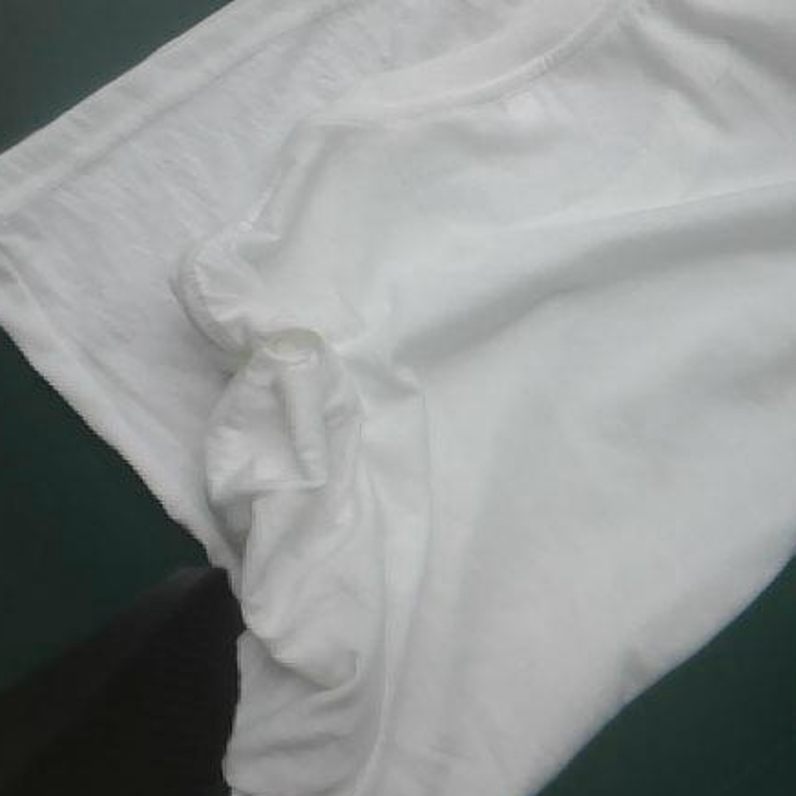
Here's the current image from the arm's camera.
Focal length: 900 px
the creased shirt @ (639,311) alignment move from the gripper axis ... right 5.0 cm / down 2.9 cm
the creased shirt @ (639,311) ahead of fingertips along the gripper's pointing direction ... 26.1 cm
